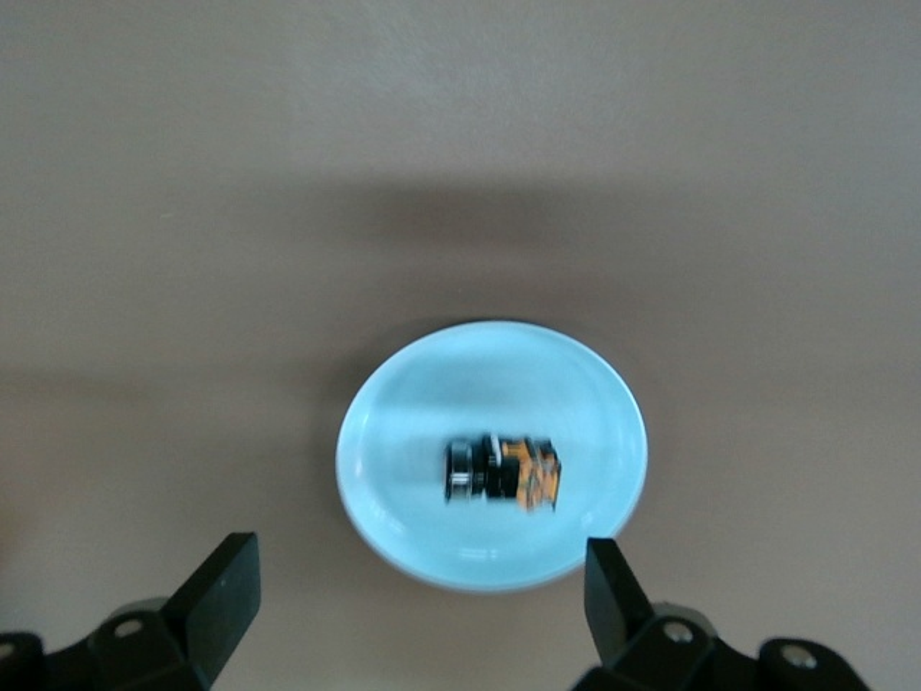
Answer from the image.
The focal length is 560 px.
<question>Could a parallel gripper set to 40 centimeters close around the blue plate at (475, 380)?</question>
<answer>yep</answer>
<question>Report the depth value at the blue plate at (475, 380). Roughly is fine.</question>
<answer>33 centimeters</answer>
